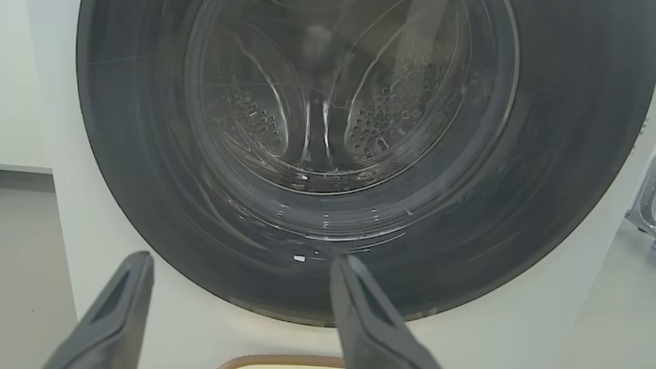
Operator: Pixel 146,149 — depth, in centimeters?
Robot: Maybe 41.3 cm.
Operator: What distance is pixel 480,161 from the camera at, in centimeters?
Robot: I'd say 46.9 cm.
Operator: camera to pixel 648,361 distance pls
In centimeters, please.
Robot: The camera is 86.2 cm from pixel 648,361.
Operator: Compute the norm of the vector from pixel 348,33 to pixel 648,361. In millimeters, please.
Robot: They're about 791 mm apart.
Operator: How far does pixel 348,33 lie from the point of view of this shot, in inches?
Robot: Roughly 17.8 in from the viewpoint.
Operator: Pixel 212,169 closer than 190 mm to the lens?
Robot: No
